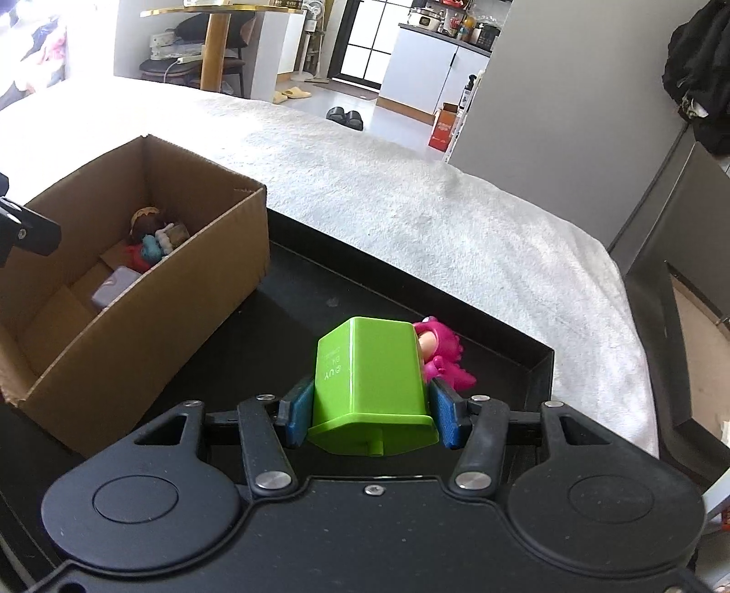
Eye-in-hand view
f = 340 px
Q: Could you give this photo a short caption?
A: Robot gripper holding a green object
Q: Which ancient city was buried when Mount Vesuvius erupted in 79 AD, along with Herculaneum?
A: Pompeii was buried in that eruption along with Herculaneum.
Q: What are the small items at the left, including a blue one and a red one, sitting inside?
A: An open cardboard box
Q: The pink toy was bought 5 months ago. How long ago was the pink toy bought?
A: 5 months ago
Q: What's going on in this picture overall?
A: A black two-fingered gripper is holding a bright green plastic object above a black surface, with a pink toy just behind it. An open cardboard box with a few small items sits to the left. In the background are a large pale cloth-covered surface, some footwear on the floor and a kitchen area.
Q: Tell me the distance from the viewpoint to the point at (x=555, y=187). Use cm. Format: JSON
A: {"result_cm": 136.8}
